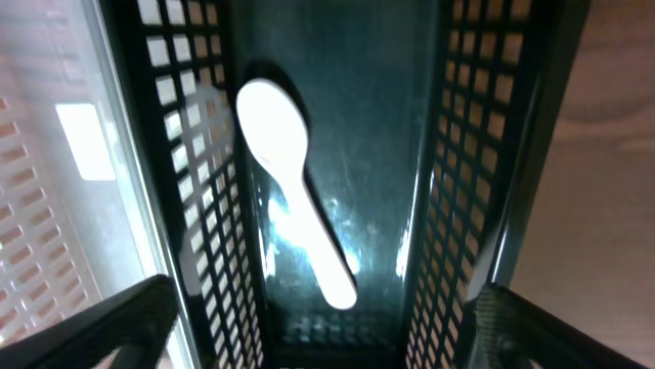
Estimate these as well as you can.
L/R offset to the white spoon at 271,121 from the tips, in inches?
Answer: 1.1 inches to the left
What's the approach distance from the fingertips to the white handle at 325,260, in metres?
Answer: 0.103 metres
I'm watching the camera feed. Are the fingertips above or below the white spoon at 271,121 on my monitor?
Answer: below
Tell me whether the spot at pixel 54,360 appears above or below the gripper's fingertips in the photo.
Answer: below
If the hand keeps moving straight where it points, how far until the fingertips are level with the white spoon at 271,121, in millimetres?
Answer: 103 millimetres
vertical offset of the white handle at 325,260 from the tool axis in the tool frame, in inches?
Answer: 2.5 inches down
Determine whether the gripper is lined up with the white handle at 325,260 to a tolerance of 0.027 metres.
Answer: no
